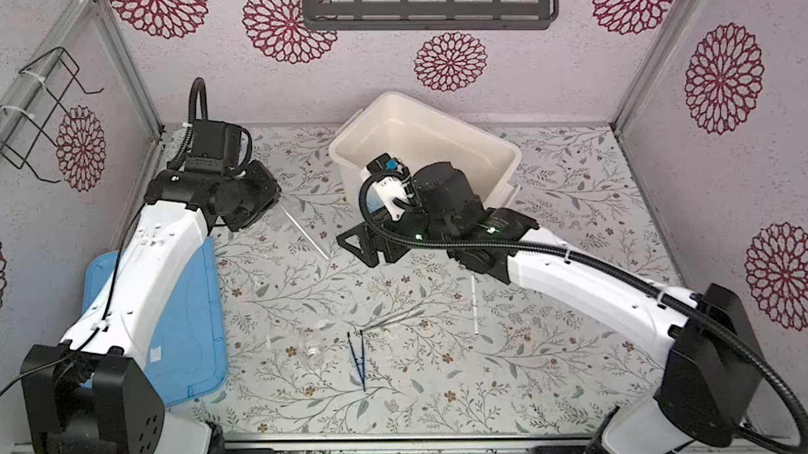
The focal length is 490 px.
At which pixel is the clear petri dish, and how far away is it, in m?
(313, 353), 0.878 m
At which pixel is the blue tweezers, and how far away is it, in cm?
(360, 359), 86.7 cm
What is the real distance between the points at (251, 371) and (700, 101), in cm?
102.5
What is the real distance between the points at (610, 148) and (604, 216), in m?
0.220
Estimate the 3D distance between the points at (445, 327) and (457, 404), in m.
0.132
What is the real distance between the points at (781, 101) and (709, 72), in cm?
18.6
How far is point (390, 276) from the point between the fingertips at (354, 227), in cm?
23.2
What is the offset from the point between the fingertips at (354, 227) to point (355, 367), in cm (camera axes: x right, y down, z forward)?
-0.1, 25.2, 7.3
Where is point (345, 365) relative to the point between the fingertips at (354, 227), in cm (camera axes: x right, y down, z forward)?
-1.8, 25.0, 7.5
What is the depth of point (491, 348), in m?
0.889
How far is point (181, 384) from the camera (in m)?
0.841
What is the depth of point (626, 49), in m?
1.118
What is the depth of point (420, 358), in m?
0.873
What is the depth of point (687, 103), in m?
1.041
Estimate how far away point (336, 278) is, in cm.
97.6
